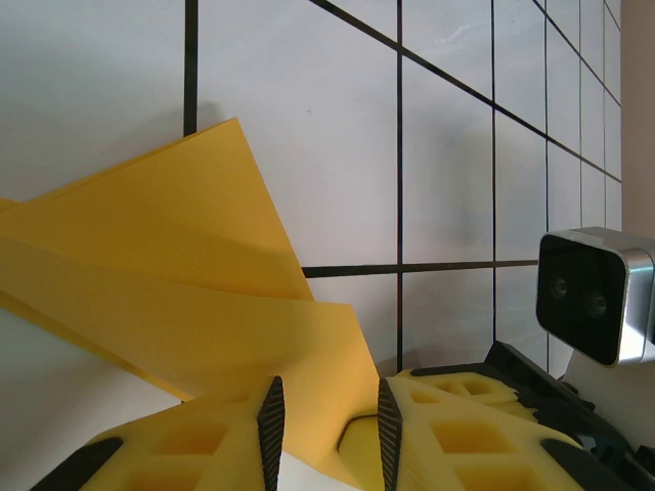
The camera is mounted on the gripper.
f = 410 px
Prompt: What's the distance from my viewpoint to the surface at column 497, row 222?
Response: Approximately 0.256 m.

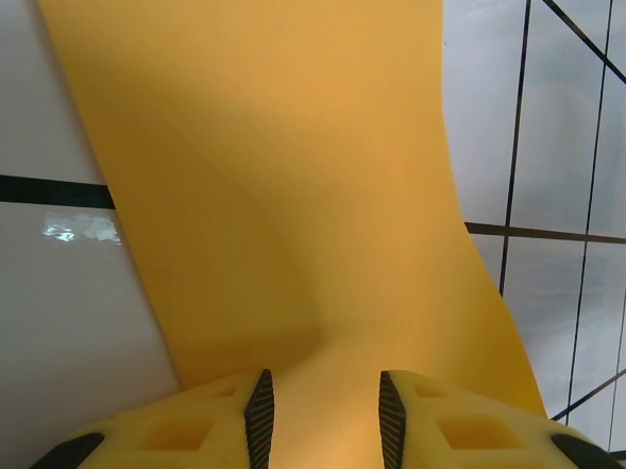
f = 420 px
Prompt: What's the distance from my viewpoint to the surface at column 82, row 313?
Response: Approximately 0.072 m.

